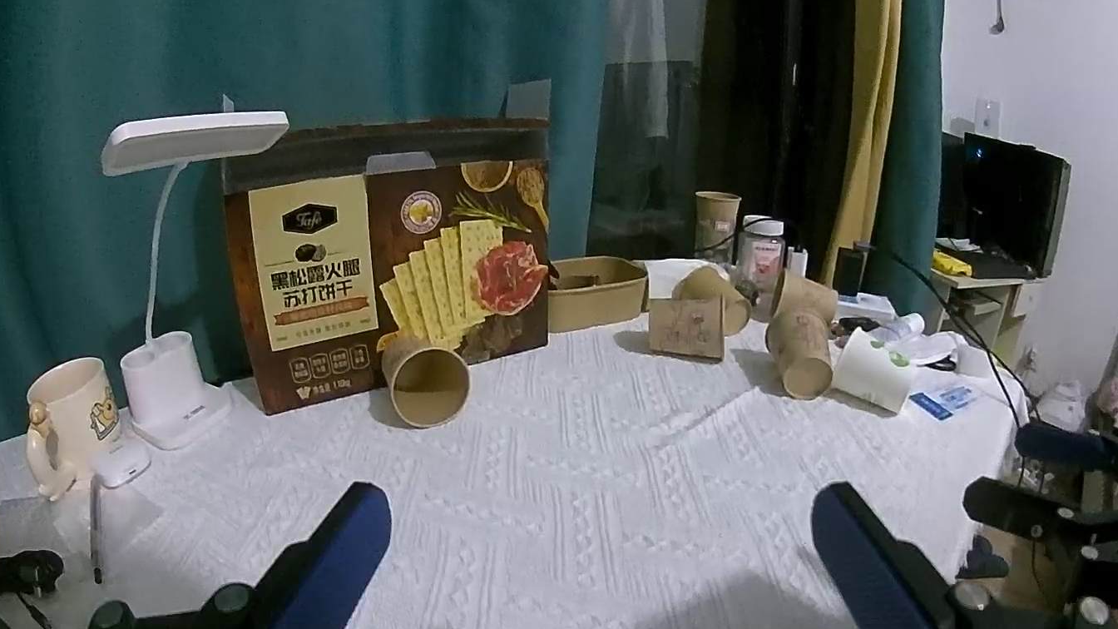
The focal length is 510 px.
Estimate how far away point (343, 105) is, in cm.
47.1
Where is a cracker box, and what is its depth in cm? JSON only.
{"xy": [389, 264], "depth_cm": 45.6}
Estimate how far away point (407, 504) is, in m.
0.344
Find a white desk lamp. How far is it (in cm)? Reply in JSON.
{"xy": [165, 387], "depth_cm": 35.9}
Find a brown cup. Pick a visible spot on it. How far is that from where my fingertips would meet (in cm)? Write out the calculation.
Where the fingertips would meet: at (597, 472), depth: about 13.1 cm
Brown cup: at (427, 382), depth: about 46.5 cm
Forward = object depth - fingertip depth = 46.5 - 13.1 = 33.4 cm
Right of the fingertips: about -16.2 cm
Down from the fingertips: about 0.6 cm
Straight-line distance = sqrt(forward^2 + right^2 + down^2) = sqrt(33.4^2 + (-16.2)^2 + 0.6^2) = 37.1 cm
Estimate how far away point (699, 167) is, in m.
1.411
